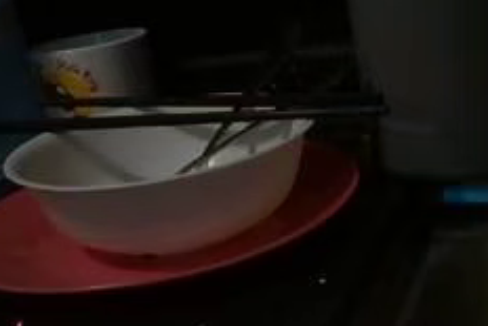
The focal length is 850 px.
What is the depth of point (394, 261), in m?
0.440
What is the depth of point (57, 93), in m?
0.612
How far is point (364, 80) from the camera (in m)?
0.494
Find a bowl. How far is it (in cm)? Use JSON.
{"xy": [99, 169], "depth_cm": 49.0}
